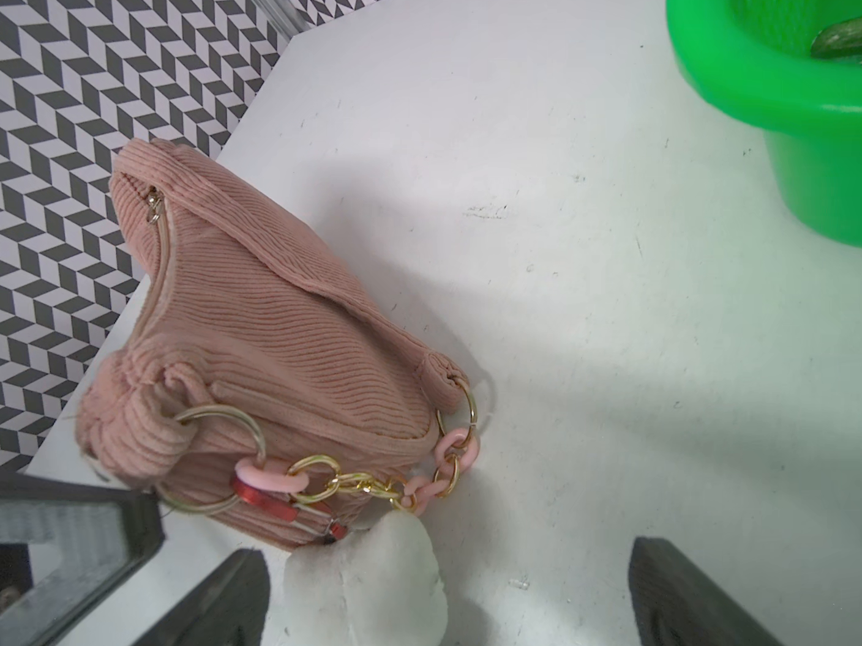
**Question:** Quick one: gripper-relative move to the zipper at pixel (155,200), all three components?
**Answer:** Estimate: 12.4 centimetres to the left, 5.0 centimetres up and 13.3 centimetres forward.

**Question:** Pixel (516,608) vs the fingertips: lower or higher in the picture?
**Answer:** In the picture, pixel (516,608) appears lower than the fingertips.

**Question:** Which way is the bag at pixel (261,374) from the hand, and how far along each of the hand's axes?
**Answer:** 5.4 centimetres to the left, 1.0 centimetres up and 5.6 centimetres forward, relative to the hand.

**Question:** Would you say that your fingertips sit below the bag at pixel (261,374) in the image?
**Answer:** Yes.

